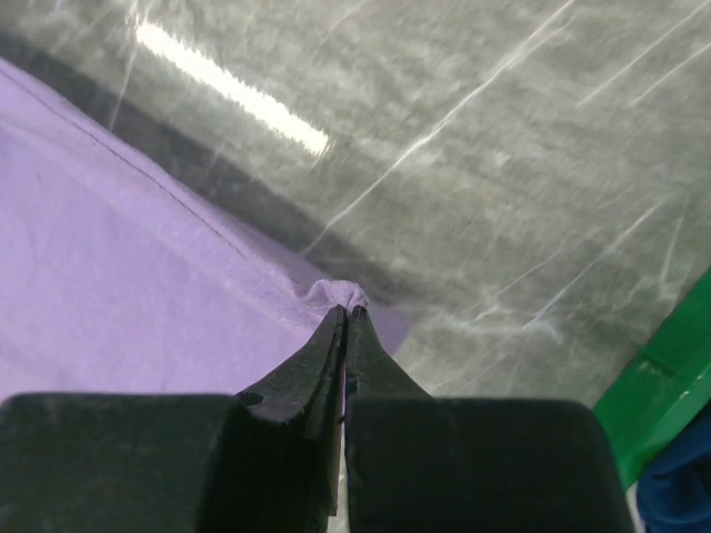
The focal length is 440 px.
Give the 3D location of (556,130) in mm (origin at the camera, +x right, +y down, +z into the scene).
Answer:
(102, -71, 231)

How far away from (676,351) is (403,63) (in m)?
0.202

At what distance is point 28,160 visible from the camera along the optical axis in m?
0.256

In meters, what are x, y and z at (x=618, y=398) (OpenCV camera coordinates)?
(0.138, 0.073, 0.236)

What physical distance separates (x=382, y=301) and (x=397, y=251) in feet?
0.099

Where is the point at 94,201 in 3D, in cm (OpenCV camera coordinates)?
(-16.0, -3.7, 25.7)

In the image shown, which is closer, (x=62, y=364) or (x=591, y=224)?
(x=591, y=224)

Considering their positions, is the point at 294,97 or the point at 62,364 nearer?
the point at 294,97

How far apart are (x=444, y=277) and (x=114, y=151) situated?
0.641 ft

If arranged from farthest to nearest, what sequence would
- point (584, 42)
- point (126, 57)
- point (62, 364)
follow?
point (62, 364)
point (126, 57)
point (584, 42)

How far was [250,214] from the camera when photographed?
25.2 centimetres

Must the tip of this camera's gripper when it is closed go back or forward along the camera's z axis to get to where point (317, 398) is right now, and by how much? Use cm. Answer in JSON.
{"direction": "back", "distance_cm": 7.1}

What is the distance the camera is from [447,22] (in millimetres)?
226

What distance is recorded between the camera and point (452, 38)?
227mm

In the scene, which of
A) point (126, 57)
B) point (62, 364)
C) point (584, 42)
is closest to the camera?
point (584, 42)

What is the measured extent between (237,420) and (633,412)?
0.768 ft

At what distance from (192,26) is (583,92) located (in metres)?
0.213

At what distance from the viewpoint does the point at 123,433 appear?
3.2 centimetres

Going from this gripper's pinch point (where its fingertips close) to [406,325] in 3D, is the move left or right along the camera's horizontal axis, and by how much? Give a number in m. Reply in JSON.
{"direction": "right", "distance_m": 0.030}

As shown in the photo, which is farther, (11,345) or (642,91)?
(11,345)

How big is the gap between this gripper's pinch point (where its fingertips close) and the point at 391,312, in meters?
0.107

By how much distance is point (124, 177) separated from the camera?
0.243 m

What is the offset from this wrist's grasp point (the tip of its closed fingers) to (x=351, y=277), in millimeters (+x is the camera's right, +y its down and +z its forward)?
(-2, -11, 103)

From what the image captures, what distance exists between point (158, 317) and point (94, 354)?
0.051m

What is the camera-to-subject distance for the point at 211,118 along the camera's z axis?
0.245 metres

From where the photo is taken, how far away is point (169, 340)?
0.269 m

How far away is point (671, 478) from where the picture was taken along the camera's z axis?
184 millimetres
